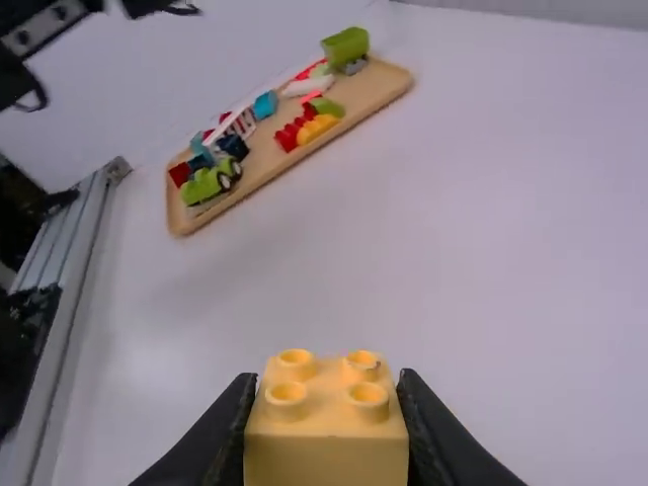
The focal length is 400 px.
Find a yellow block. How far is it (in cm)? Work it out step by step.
Location: (327, 424)
Opposite edges: (249, 417), (402, 417)
Apparent span = 402 - 249 = 153 px
Real span ≈ 3.0 cm
Distance = focal length * real span / apparent span = 400 * 3.0 / 153 = 7.8 cm
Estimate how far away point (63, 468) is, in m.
0.33
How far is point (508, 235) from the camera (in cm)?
28.5
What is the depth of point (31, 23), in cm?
19.0
